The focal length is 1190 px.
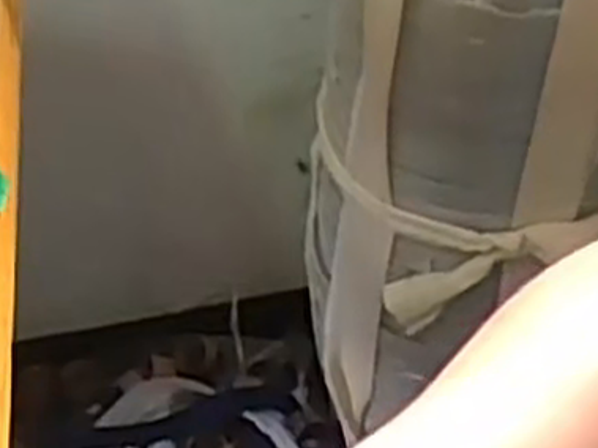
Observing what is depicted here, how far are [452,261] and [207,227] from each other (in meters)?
0.35

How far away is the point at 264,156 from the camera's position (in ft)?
3.40

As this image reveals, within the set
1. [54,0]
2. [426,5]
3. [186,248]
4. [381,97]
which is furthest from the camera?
[186,248]

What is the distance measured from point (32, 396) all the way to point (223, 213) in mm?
256

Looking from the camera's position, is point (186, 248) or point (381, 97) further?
point (186, 248)

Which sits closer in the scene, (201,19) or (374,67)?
(374,67)

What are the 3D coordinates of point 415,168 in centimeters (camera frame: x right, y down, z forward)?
(7.1, -3.4, 74.0)

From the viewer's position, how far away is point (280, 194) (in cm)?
108.5

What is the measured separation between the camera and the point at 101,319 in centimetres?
112.7

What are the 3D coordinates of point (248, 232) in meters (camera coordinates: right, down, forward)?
(-0.048, 0.008, 1.107)

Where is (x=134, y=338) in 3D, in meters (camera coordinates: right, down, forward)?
(-0.161, 0.112, 1.148)

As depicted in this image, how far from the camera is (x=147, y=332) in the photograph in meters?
1.15

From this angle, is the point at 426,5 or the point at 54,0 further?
the point at 54,0

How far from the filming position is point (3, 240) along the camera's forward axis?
1.420ft

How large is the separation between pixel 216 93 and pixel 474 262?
281 mm

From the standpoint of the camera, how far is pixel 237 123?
0.99 m

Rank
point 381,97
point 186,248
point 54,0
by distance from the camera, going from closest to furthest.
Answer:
point 381,97
point 54,0
point 186,248

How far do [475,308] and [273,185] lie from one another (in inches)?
11.79

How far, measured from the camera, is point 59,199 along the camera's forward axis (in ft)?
3.29

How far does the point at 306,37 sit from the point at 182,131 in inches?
5.17

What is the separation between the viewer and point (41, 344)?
1.12m

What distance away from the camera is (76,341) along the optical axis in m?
1.12

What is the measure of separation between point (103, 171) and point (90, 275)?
135 millimetres
